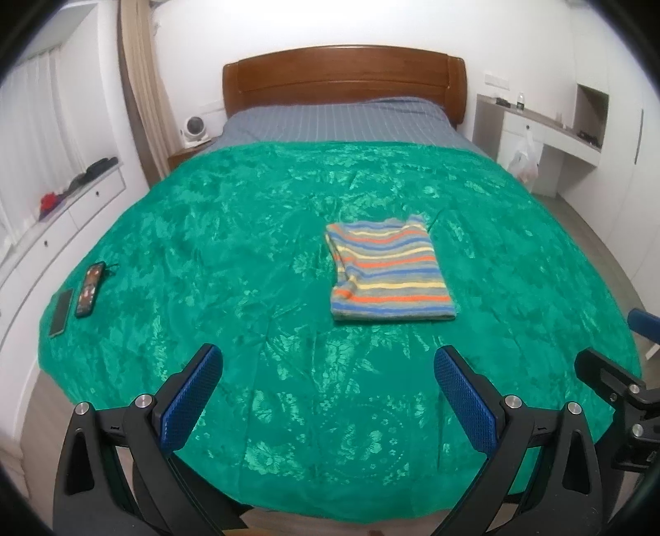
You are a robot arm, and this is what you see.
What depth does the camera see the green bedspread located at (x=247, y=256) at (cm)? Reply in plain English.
Its depth is about 46.4 cm.

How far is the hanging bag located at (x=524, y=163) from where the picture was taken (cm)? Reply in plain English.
The camera is 118.6 cm from the hanging bag located at (x=524, y=163).

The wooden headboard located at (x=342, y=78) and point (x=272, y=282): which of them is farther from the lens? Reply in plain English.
The wooden headboard located at (x=342, y=78) sits farther back.

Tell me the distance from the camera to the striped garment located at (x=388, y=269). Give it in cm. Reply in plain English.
I'd estimate 40.2 cm.

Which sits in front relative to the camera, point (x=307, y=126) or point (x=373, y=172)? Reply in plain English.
The nearer one is point (x=373, y=172).

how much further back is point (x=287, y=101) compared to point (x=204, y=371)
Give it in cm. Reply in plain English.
Point (x=287, y=101) is 138.7 cm farther back.

